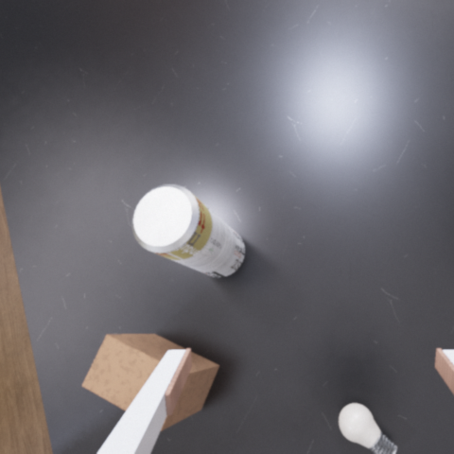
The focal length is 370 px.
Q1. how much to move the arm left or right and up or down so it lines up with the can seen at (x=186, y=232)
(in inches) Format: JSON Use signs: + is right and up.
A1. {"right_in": -3.1, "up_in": 0.7}

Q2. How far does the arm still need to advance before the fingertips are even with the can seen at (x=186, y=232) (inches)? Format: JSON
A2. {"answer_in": 5.1}

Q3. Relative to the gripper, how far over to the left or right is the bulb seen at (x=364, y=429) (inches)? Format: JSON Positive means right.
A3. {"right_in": 2.2}

